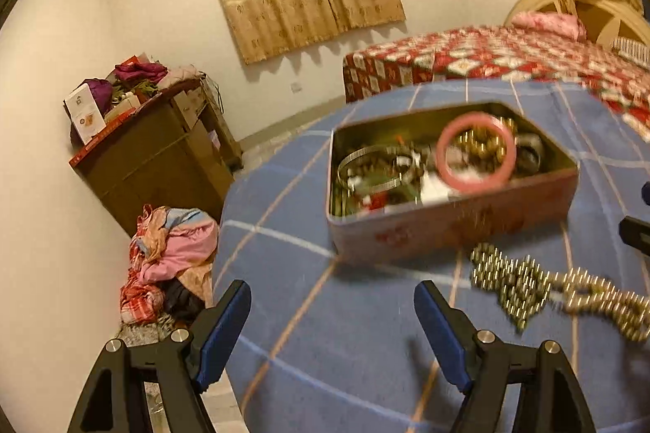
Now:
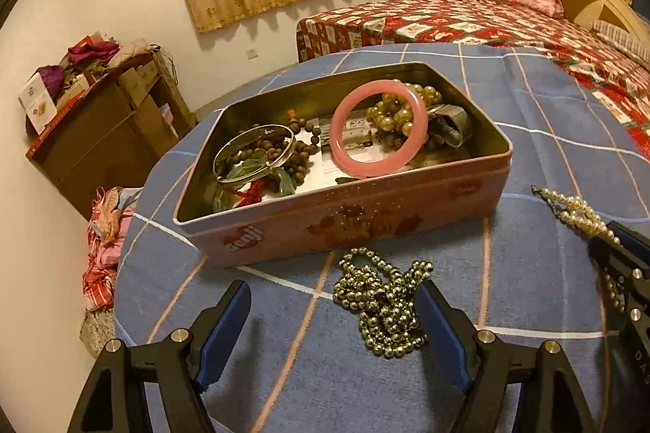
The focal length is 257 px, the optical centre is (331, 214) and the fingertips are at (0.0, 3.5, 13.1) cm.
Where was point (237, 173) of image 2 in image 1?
[362, 186]
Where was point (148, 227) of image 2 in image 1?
[256, 234]
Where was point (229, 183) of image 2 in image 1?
[360, 192]
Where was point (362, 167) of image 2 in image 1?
[469, 184]
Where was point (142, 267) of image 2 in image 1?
[255, 271]
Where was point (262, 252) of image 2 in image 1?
[405, 249]
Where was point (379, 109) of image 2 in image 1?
[471, 139]
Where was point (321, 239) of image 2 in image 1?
[456, 236]
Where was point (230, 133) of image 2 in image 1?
[339, 153]
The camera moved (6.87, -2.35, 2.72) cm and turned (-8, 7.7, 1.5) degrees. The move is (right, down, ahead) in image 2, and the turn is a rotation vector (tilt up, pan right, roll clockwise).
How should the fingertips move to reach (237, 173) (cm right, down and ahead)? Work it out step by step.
In image 1: (362, 186)
Lens distortion: too large to triangulate
Depth by eye: about 18.5 cm
Right of the camera: about -7.2 cm
Down from the camera: about -3.1 cm
Offset = (right, down, depth) - fingertips = (-7.2, -3.1, 18.5) - (0.0, 3.5, 13.1) = (-7.2, -6.6, 5.4) cm
Is that point where the fingertips would close? no
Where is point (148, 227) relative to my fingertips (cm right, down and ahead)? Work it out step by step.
In image 1: (256, 234)
Lens distortion: too large to triangulate
Depth by eye: about 19.3 cm
Right of the camera: about -16.9 cm
Down from the camera: about 1.2 cm
Offset = (right, down, depth) - fingertips = (-16.9, 1.2, 19.3) - (0.0, 3.5, 13.1) = (-16.9, -2.3, 6.2) cm
Is that point where the fingertips would close? no
